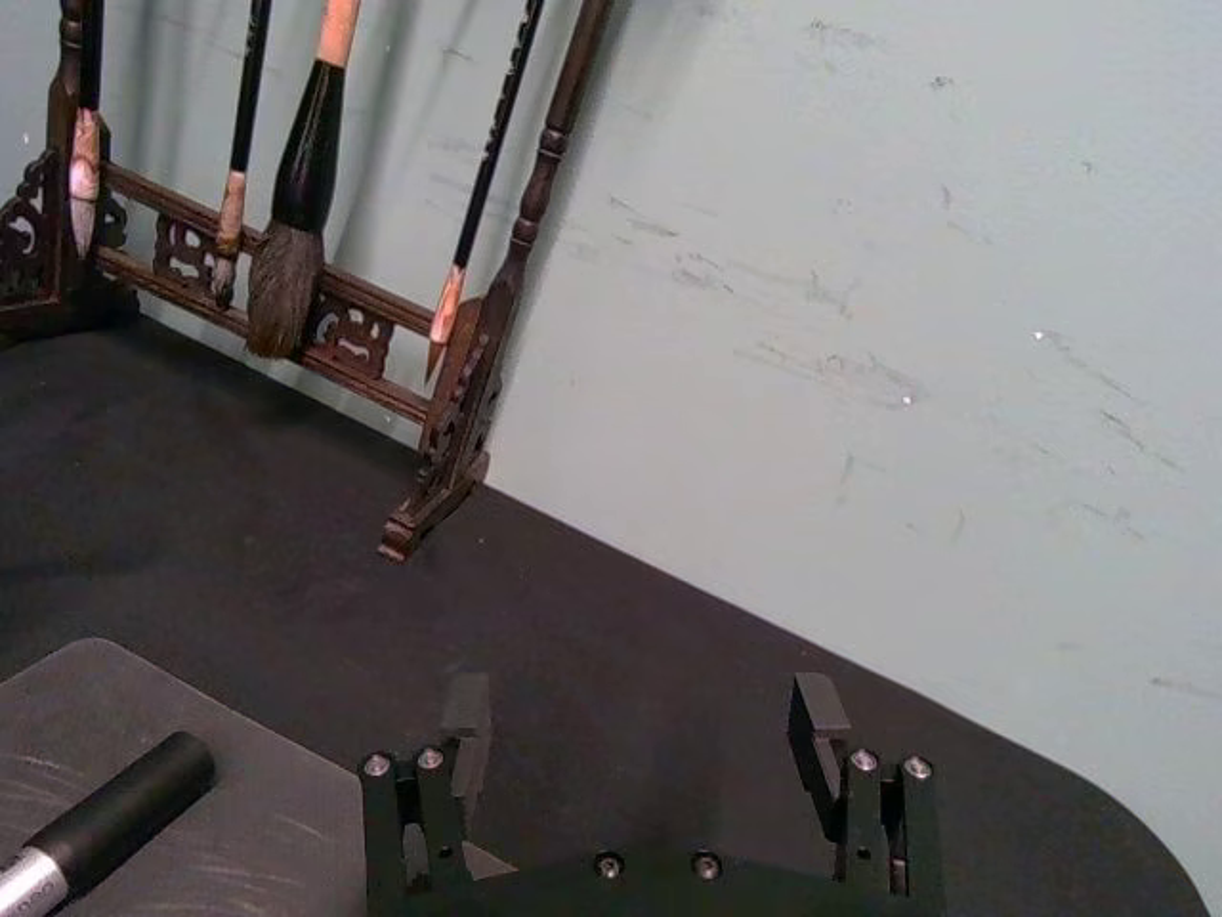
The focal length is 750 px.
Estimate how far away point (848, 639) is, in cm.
41.8
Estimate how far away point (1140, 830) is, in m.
0.382
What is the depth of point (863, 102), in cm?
32.8
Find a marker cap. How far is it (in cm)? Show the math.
Location: (115, 812)
Edges: (107, 783), (147, 839)
Size in pixels = √((147 − 107)² + (839 − 783)²) = 69 px
Actual size ≈ 2.0 cm
Depth = focal length × actual size / size in pixels = 750 × 2.0 / 69 = 21.7 cm
